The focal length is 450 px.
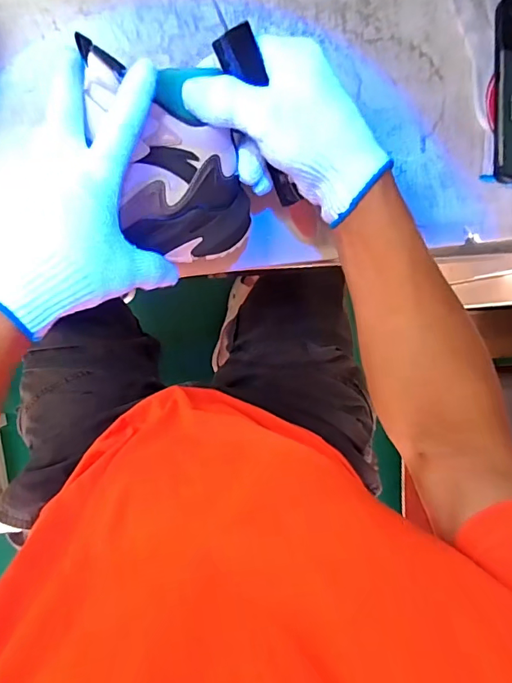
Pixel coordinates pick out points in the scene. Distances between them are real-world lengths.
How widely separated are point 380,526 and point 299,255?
0.26 metres

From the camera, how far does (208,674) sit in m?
0.21

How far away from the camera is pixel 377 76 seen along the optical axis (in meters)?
0.45

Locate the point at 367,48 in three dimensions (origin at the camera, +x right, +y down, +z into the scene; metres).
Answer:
(0.102, -0.273, 0.453)

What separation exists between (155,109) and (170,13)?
162 mm

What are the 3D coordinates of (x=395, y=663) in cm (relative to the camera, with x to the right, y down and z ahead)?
(6.5, 15.2, 20.9)

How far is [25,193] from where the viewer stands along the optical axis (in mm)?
303

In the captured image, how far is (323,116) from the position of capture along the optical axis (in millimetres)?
322

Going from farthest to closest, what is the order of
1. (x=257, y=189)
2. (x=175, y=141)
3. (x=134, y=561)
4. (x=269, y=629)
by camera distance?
(x=257, y=189), (x=175, y=141), (x=134, y=561), (x=269, y=629)

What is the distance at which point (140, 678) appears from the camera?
21.2 centimetres

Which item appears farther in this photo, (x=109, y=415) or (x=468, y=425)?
(x=109, y=415)

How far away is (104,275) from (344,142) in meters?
0.19

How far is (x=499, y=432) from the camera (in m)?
0.35

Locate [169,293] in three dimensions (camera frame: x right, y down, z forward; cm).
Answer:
(-21.9, -11.4, 110.5)

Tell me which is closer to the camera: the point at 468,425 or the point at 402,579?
the point at 402,579

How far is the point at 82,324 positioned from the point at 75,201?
29.7 centimetres

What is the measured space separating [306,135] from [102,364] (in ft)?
1.23

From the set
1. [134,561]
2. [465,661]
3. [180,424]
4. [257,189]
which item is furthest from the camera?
[180,424]

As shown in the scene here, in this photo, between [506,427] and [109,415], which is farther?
[109,415]

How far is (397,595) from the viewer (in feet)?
0.79

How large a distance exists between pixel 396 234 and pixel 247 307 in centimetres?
37.7

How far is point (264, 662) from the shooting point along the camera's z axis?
0.22 metres

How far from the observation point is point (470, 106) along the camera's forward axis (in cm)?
46.1
